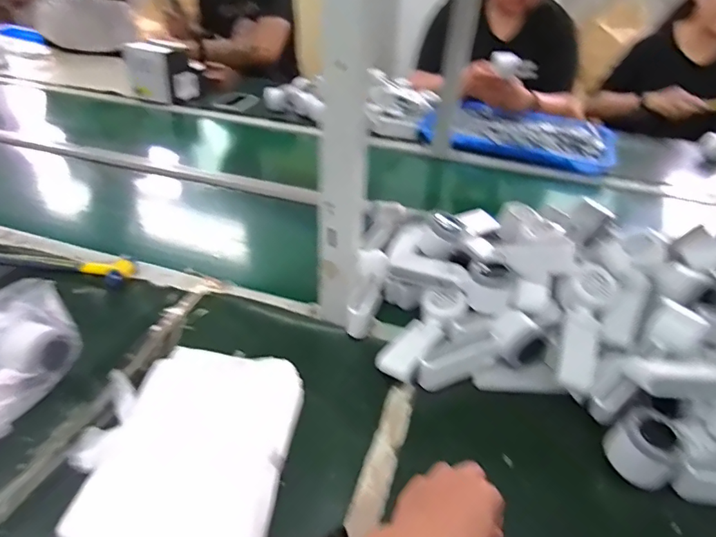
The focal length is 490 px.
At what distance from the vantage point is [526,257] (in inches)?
25.23

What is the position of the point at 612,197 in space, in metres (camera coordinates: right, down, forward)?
(0.690, -0.193, 1.338)

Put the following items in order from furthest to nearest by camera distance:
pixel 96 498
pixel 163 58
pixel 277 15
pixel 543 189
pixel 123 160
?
pixel 277 15
pixel 163 58
pixel 543 189
pixel 123 160
pixel 96 498

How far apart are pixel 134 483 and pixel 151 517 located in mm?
35

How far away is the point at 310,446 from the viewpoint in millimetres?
511

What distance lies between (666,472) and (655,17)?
240.4 cm

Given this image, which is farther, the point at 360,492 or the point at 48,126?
the point at 48,126

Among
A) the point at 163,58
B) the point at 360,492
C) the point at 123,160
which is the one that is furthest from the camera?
the point at 163,58

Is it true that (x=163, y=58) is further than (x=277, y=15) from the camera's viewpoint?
No

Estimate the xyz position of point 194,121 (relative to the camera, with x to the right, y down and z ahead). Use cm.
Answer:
(-49.2, -44.3, 148.3)

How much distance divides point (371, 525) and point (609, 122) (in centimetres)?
154.1

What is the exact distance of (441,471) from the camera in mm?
440

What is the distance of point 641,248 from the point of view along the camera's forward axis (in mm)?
643

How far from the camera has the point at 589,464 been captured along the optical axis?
21.71 inches

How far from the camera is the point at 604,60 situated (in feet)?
6.91

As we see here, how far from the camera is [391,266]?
69.0 centimetres

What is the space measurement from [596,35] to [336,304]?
6.917 feet

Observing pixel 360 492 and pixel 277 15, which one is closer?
pixel 360 492

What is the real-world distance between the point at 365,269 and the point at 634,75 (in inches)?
55.45

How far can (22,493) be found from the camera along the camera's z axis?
0.46 m

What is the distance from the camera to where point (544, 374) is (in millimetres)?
572

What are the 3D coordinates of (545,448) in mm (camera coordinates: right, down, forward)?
(225, 216, 591)

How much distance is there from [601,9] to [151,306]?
2529 mm
